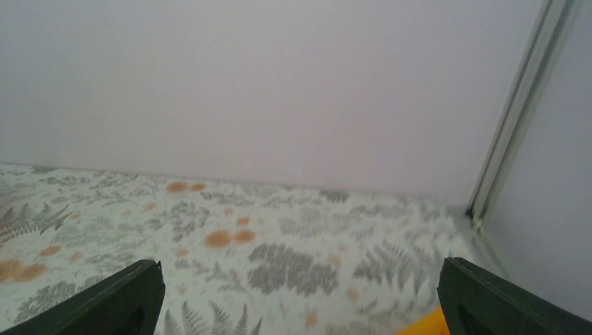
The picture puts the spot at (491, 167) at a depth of 19.7 in.
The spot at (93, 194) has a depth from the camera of 21.6 in.
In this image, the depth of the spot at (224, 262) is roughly 16.2 in.
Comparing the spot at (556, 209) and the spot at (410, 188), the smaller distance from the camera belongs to the spot at (556, 209).
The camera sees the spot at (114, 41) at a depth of 19.2 in.
